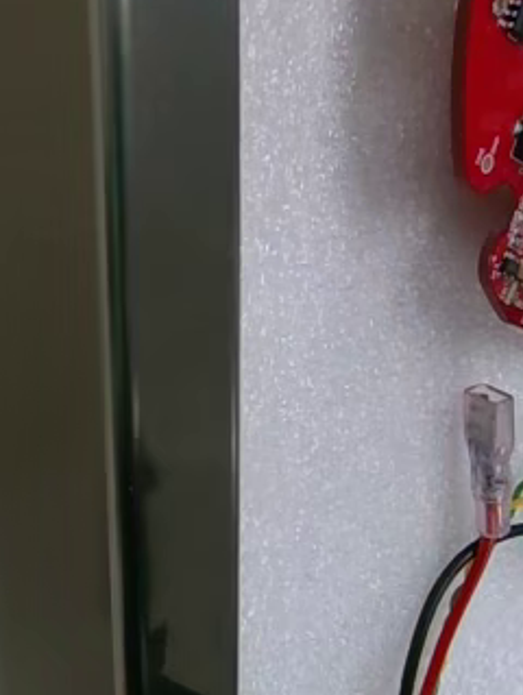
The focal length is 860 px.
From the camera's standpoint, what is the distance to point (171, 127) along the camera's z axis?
7.5cm

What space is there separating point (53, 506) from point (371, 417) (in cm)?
6.1

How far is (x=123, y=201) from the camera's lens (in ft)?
0.24

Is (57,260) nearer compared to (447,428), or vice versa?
(57,260)

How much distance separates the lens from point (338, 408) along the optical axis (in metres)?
0.15

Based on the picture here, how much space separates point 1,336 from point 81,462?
0.070 feet

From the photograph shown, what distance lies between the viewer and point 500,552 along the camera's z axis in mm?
187

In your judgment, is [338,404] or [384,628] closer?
[338,404]

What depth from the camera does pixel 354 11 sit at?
12.5cm

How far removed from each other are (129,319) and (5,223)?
0.099 ft

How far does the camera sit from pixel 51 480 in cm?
11.0

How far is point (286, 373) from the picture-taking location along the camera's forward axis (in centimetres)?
13.7

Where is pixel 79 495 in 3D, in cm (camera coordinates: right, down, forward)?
(-2.4, 2.0, 11.4)

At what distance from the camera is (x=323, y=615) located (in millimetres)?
157

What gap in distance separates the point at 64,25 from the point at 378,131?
2.19 inches

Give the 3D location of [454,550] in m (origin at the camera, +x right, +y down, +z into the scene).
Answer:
(0.038, 0.040, 0.176)

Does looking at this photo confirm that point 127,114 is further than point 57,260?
No

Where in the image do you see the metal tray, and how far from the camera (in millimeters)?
(171,181), 76 millimeters
